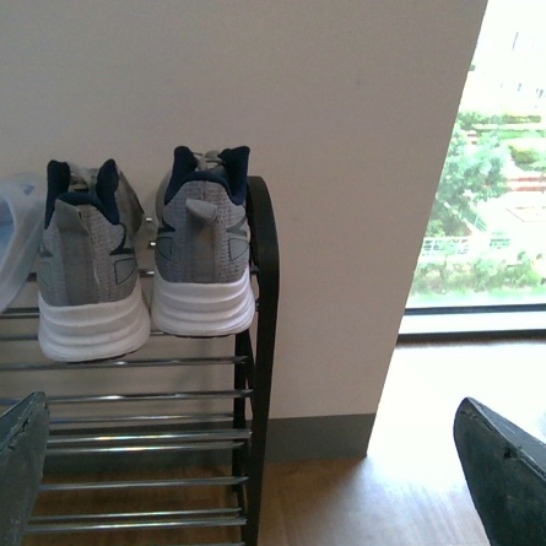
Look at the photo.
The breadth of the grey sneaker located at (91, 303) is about 7 centimetres.
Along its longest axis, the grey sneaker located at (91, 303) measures 14 centimetres.
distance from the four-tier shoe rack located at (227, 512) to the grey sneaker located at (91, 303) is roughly 53 centimetres
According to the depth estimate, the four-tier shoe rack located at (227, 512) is 75 centimetres from the camera.
